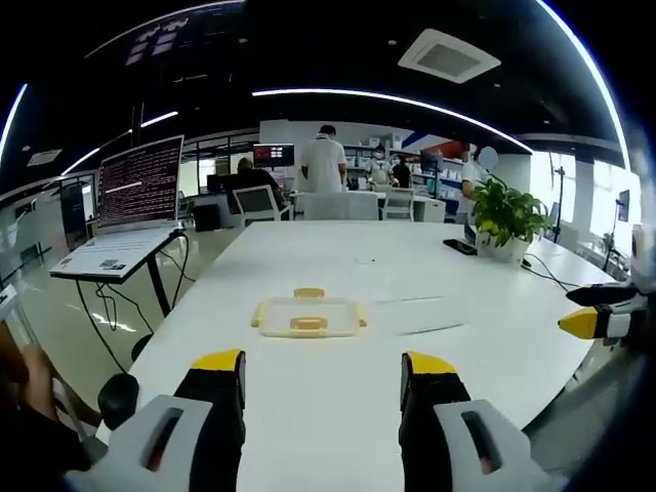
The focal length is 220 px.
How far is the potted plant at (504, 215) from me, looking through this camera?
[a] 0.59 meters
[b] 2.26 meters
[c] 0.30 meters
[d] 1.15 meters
a
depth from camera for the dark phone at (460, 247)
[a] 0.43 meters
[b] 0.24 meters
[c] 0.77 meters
c
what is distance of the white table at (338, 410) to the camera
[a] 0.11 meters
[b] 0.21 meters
b
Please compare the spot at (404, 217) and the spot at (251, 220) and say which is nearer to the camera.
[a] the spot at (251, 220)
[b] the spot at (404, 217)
a
